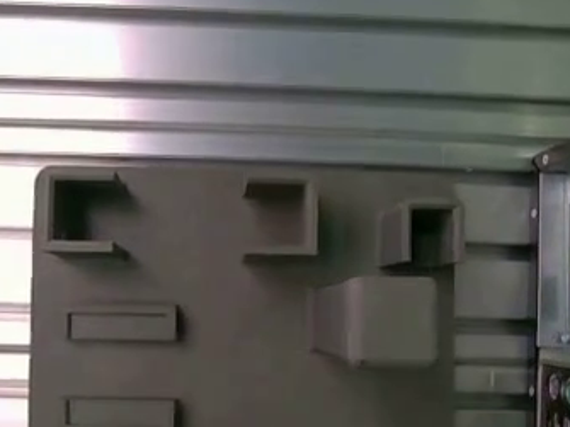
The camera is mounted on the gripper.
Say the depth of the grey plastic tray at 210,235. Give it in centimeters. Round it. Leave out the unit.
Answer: 35
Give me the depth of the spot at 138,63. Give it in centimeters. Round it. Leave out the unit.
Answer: 36
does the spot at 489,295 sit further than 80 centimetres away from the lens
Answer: no
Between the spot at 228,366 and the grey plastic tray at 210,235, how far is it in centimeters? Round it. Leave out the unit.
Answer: 7
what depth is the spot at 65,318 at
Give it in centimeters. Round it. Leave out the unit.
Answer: 32
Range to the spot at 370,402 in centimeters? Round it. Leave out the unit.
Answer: 34
